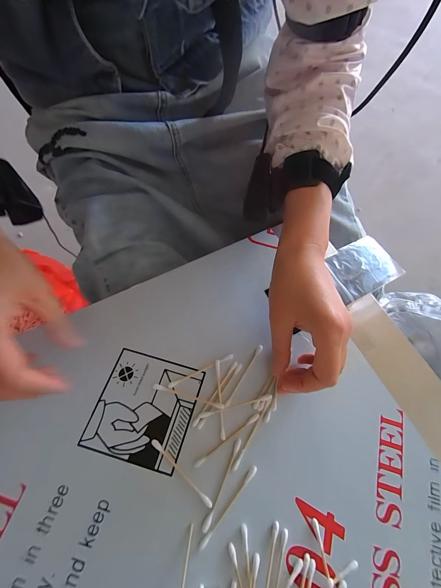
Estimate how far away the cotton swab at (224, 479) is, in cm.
21.7
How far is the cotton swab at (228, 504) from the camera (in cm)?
21.2
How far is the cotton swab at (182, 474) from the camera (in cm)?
21.9
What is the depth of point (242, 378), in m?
0.25
